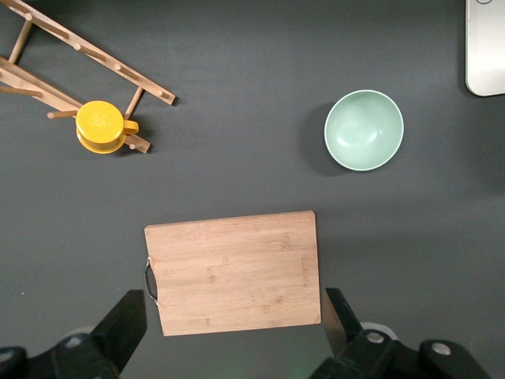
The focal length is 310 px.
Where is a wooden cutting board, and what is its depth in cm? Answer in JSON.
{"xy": [237, 272], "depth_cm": 60.9}
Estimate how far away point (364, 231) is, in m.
0.606
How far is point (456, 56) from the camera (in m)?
0.544
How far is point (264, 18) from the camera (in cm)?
53.3
